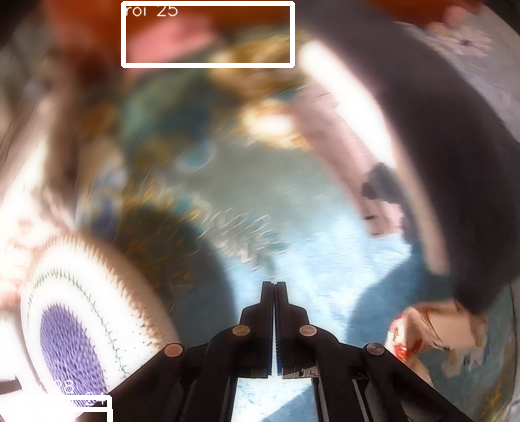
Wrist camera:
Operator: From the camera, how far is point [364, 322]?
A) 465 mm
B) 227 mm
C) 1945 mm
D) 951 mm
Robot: B) 227 mm
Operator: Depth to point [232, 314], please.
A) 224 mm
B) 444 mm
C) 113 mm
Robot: A) 224 mm
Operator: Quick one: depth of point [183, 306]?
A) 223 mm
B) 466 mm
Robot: A) 223 mm
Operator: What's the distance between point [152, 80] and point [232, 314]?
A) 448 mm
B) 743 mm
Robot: A) 448 mm
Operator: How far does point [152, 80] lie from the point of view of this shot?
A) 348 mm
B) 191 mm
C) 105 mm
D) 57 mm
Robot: A) 348 mm
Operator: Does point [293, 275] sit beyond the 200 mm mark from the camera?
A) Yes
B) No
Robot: A) Yes
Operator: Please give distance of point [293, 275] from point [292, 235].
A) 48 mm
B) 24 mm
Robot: A) 48 mm
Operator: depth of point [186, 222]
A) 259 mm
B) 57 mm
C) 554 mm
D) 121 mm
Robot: A) 259 mm
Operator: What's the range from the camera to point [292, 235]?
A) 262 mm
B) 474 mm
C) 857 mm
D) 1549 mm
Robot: A) 262 mm
